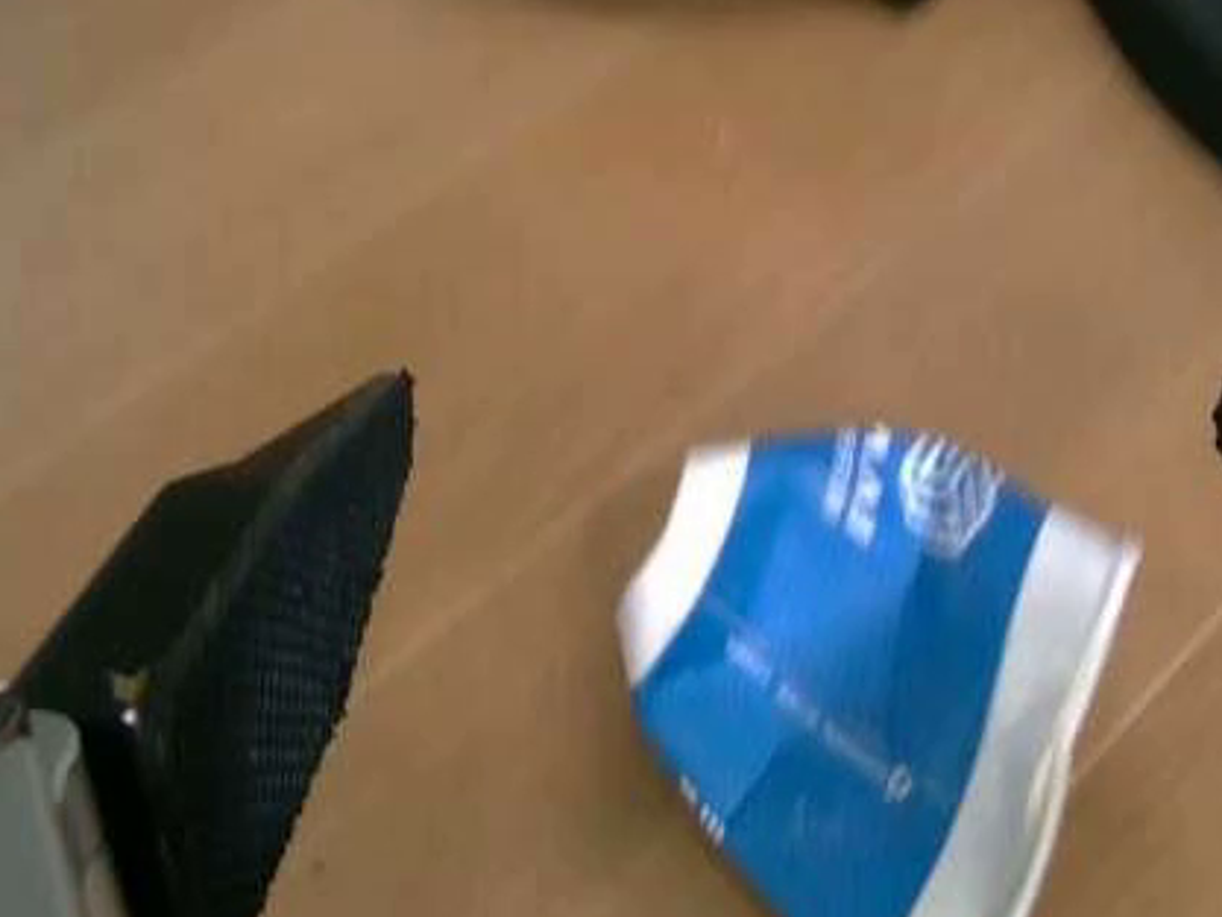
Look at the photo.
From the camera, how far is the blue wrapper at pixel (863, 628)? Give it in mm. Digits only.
225
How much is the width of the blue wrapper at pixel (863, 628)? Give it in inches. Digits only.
4.2
